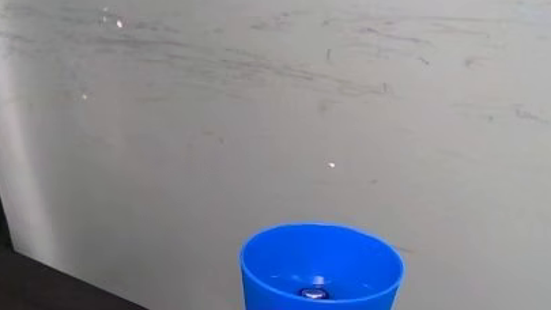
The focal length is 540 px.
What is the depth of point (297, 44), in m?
0.611
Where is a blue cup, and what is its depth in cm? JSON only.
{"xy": [327, 273], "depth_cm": 23.7}
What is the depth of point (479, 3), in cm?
49.9
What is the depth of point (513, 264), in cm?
58.0
